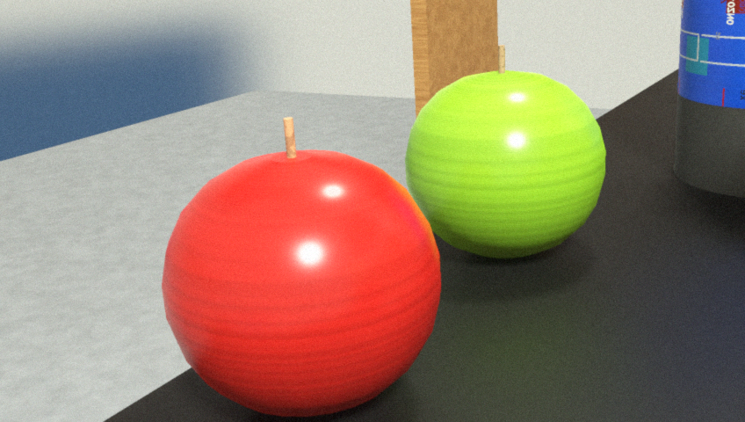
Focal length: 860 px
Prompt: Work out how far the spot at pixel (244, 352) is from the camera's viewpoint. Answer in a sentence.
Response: In camera coordinates, the spot at pixel (244, 352) has a depth of 0.201 meters.

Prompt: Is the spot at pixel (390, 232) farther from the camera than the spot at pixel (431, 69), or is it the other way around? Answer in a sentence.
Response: Looking at the spot at pixel (390, 232) and the spot at pixel (431, 69), the one further back is the spot at pixel (431, 69).

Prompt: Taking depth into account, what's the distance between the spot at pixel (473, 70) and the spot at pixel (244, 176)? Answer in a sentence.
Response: The segment joining the spot at pixel (473, 70) and the spot at pixel (244, 176) has a length of 1.876 meters.

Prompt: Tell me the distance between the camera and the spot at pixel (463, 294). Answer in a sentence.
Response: The camera sees the spot at pixel (463, 294) at a depth of 0.302 meters.

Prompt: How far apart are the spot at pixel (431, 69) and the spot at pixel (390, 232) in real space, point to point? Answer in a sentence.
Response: The actual distance between the spot at pixel (431, 69) and the spot at pixel (390, 232) is close to 1.702 meters.

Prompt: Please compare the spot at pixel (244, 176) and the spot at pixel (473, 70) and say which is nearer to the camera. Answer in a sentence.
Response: Checking the spot at pixel (244, 176) against the spot at pixel (473, 70), the one with less depth is the spot at pixel (244, 176).

